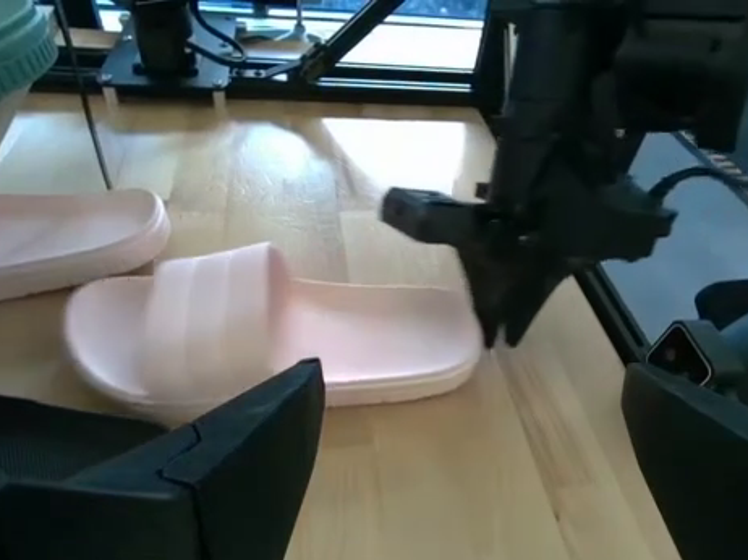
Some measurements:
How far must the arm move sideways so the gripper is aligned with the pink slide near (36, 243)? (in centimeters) 27.7 left
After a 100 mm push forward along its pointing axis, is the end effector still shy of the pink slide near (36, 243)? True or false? true
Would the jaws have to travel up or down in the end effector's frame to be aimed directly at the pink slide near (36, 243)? down
